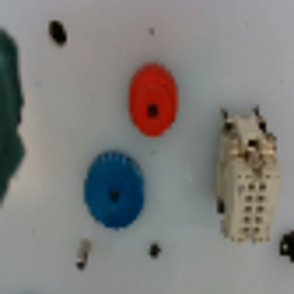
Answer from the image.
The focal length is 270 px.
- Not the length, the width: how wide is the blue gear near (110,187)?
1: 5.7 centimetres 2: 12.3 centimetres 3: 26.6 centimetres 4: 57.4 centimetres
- 1: 5.7 centimetres
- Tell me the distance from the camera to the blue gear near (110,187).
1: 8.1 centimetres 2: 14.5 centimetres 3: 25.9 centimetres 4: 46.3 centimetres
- 3: 25.9 centimetres
